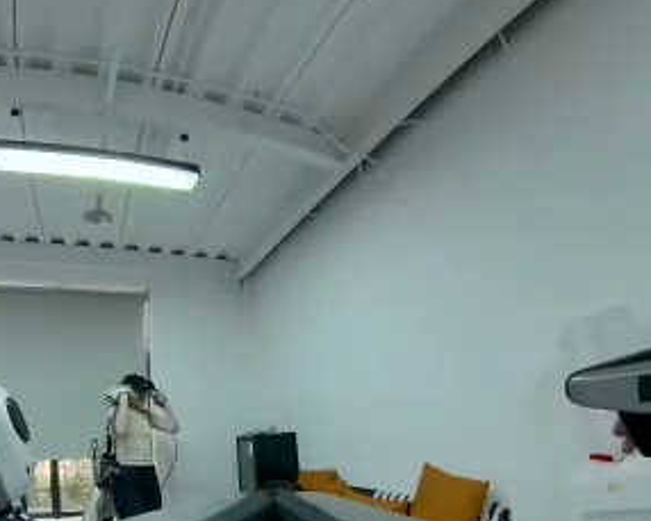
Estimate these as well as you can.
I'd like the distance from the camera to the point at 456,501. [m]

1.29m

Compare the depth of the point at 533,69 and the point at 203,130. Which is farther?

The point at 203,130

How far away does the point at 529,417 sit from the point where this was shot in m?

1.29m

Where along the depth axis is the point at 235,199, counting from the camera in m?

2.73m

